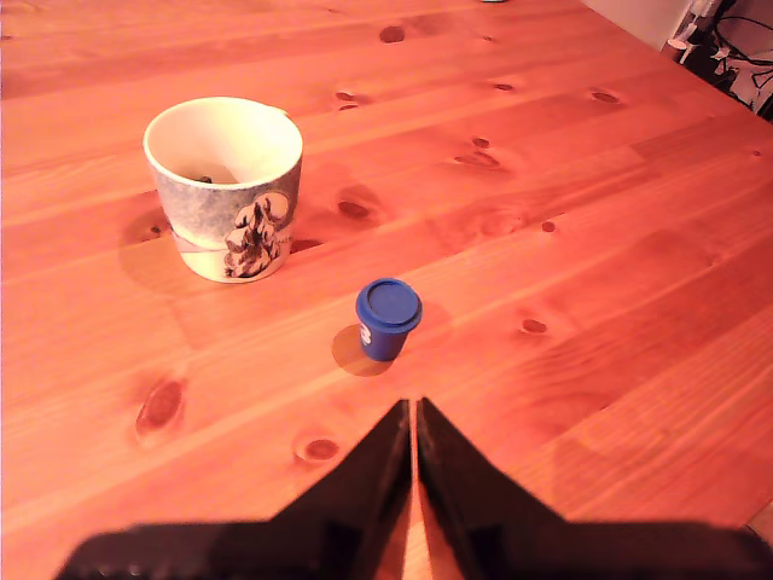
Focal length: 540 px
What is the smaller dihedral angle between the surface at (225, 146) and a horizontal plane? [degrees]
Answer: 86
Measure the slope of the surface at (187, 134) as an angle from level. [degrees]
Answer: 82
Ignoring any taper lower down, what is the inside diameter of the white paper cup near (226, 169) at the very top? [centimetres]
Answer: 7.7
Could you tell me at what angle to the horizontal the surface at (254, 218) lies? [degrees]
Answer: 85
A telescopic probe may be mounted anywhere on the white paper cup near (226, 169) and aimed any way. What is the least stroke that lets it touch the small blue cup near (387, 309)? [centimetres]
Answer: 6.2
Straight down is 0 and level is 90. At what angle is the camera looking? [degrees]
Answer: 41
